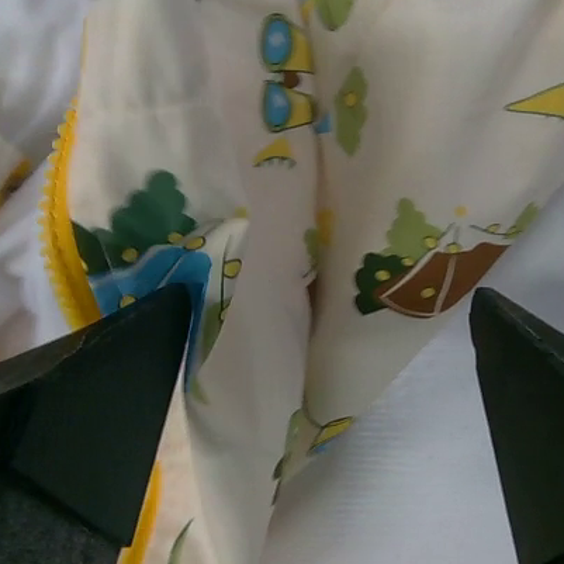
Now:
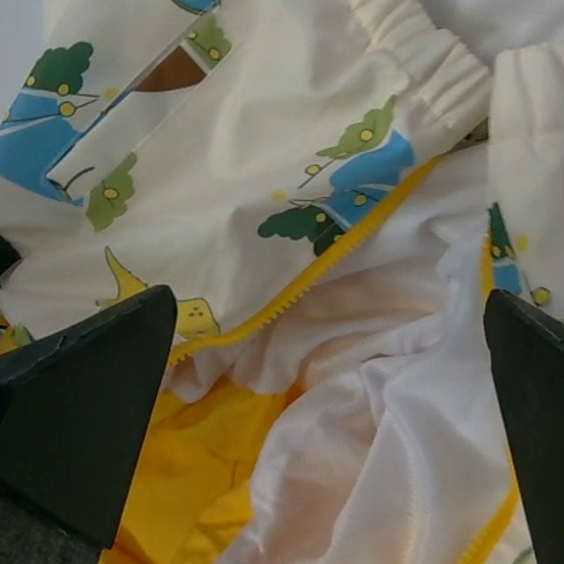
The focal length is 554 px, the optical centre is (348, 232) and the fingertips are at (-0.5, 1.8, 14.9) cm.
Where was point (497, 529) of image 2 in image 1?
[147, 525]
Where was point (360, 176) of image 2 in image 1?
out of view
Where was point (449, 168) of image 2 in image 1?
out of view
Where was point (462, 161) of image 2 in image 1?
[6, 209]
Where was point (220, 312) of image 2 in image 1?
out of view
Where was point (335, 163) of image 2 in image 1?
out of view
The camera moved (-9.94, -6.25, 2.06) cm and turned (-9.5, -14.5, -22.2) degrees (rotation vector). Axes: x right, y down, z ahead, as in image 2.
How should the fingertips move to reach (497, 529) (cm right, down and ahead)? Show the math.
Match in image 1: (147, 525)
Lens distortion: small
Corrected for the turn = (147, 525) rotated by (9.5, 14.5, 22.2) degrees = (233, 343)
Disparity in x = 233 - 497 = -264 px
Pixels from centre = 233 - 348 = -115 px
Depth = (focal length × move right - pixels from centre × move ahead) / disparity = (554 × (-9.94) - (-115) × 2.06) / (-264) = (-5506.76 - (-236.9)) / (-264) = -5269.86 / (-264) = 20.0 cm
Right of the camera ≈ 5.4 cm
Down from the camera ≈ 10.9 cm
From the fingertips = (right, down, depth) - fingertips = (5.4, 10.9, 20.0) - (-0.5, 1.8, 14.9) = (5.9, 9.1, 5.1) cm
If I closed now, would that point be between the fingertips? no
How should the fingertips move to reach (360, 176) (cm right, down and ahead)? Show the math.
Match in image 1: out of view, so can't triangulate
Depth by eye ≈ 19.8 cm
Right of the camera = (x - centre x) × depth / focal length = (360 - 348) × 19.8 / 554 = 0.4 cm
Down from the camera = (y - centre y) × depth / focal length = (176 - 232) × 19.8 / 554 = -2.0 cm
From the fingertips = (right, down, depth) - fingertips = (0.4, -2.0, 19.8) - (-0.5, 1.8, 14.9) = (0.9, -3.8, 4.9) cm
If I closed now, would that point be between the fingertips? no
